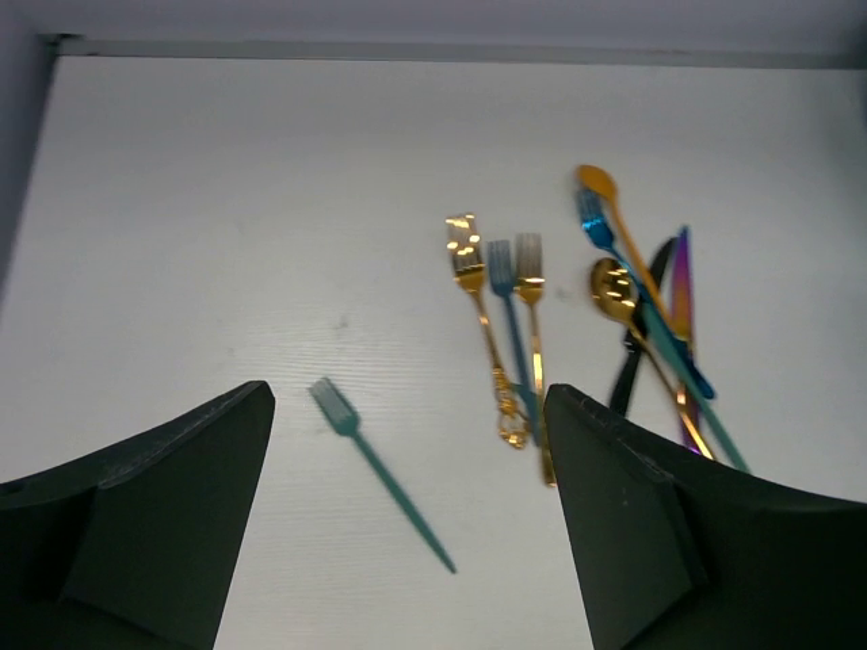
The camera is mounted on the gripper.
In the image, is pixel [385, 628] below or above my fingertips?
below

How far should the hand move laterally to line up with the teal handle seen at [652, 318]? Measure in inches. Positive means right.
7.7

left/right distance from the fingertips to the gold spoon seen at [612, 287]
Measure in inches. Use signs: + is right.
6.4

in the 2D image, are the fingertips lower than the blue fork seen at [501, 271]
yes

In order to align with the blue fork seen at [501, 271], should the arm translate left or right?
right

